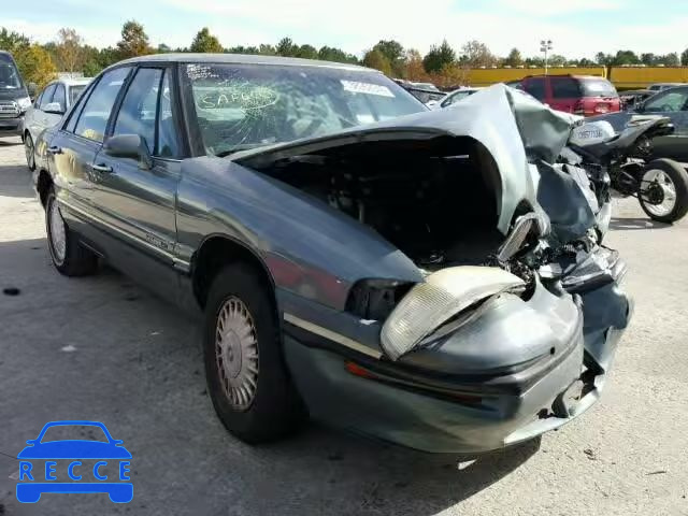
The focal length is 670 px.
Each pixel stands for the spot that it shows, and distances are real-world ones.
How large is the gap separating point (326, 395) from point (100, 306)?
279cm

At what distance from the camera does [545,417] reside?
2.44m

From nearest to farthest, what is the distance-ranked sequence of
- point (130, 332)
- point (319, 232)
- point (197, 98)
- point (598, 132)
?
point (319, 232)
point (197, 98)
point (130, 332)
point (598, 132)

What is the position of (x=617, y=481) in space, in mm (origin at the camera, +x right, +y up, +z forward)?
(1093, -891, 2686)

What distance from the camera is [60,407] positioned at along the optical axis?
319 centimetres

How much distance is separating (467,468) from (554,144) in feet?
5.47

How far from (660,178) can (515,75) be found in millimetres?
33060

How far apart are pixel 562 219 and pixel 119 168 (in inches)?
96.2

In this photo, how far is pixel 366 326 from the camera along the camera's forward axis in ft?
7.31

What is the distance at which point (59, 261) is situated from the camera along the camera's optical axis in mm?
5363

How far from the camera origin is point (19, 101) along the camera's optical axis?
51.0 feet

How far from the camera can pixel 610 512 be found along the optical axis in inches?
98.1

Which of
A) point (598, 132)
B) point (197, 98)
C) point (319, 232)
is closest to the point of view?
point (319, 232)

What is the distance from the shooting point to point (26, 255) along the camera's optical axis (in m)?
6.00

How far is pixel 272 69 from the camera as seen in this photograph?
12.7 feet

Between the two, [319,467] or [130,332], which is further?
[130,332]

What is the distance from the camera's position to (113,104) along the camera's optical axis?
4.33m

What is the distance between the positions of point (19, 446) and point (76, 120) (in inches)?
112

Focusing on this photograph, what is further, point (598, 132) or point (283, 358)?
point (598, 132)

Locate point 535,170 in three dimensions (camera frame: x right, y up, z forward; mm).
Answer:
(962, 439, 3369)

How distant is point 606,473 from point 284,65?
2753mm

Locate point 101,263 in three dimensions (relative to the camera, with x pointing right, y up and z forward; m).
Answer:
(-2.03, -0.05, 5.64)
